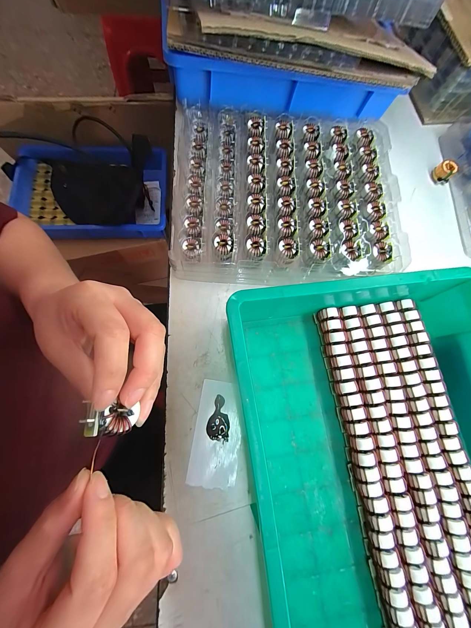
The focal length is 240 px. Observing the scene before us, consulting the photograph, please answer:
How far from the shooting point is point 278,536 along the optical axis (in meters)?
0.25

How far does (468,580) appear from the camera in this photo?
235 millimetres

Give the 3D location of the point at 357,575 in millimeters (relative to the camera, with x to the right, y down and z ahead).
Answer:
(131, 282, 251)

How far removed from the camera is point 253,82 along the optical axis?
34.9cm

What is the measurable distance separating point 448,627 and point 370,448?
0.17 metres

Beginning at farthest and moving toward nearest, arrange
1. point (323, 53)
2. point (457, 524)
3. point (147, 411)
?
point (323, 53), point (457, 524), point (147, 411)

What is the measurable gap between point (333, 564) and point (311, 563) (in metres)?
0.02

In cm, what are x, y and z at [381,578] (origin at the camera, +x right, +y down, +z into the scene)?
(14.6, 26.5, 23.4)

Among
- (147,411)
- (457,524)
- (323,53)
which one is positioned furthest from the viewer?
(323,53)

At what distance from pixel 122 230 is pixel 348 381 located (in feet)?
1.93

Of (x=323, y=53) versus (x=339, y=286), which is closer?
(x=339, y=286)

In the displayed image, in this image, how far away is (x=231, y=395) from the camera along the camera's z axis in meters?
0.29

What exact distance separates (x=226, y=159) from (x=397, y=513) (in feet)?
1.57

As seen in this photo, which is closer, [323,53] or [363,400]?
[363,400]

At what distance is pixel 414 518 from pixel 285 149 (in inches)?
18.62

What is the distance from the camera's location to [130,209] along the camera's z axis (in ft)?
1.96

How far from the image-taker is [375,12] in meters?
0.30

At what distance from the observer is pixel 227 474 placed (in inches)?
10.55

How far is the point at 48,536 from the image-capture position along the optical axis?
0.11 meters

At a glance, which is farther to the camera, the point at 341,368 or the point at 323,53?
the point at 323,53

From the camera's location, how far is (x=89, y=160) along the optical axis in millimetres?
597

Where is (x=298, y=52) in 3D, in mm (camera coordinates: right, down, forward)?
(81, -338, 311)

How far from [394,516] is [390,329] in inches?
7.93
